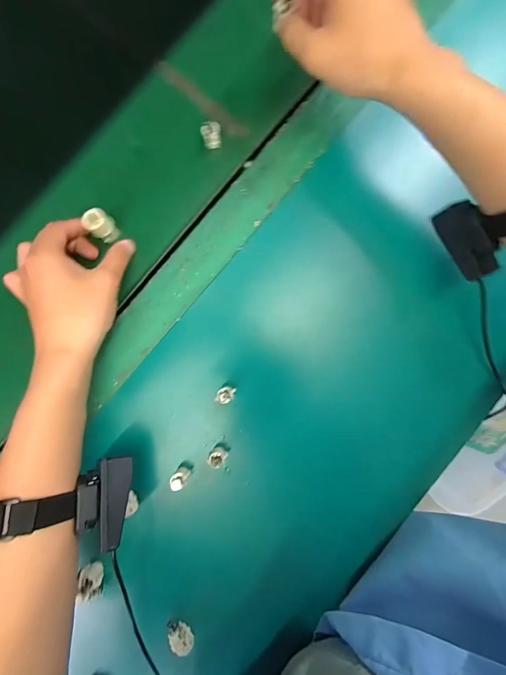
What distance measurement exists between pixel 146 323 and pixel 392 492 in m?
0.303

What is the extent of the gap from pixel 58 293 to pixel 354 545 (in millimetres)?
365

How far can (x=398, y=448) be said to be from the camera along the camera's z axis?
1.156 ft

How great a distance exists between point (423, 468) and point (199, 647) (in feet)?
0.921

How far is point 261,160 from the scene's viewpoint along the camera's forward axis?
0.348m

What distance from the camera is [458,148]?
0.250 metres

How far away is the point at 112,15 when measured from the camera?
16.63 inches

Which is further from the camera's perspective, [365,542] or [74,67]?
[74,67]

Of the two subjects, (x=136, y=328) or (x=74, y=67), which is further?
(x=74, y=67)

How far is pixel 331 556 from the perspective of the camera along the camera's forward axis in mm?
344

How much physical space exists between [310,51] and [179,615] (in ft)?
1.685

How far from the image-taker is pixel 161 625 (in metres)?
0.325

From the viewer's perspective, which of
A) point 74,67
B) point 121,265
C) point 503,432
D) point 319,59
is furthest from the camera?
point 503,432

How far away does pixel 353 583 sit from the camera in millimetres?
328

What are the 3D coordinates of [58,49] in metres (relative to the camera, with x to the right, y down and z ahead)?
(-0.251, -0.372, 0.436)

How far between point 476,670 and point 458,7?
577 millimetres

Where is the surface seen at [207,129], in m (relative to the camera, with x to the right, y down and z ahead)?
(-0.045, -0.206, 0.334)

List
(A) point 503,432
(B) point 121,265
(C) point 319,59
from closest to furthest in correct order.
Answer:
(C) point 319,59, (B) point 121,265, (A) point 503,432

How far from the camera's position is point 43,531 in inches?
9.50

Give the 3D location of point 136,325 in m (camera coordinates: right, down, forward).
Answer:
(-0.118, -0.012, 0.343)

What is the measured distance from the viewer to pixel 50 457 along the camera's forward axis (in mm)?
258

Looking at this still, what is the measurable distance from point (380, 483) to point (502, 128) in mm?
317

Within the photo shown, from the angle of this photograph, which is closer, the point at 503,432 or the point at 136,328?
the point at 136,328
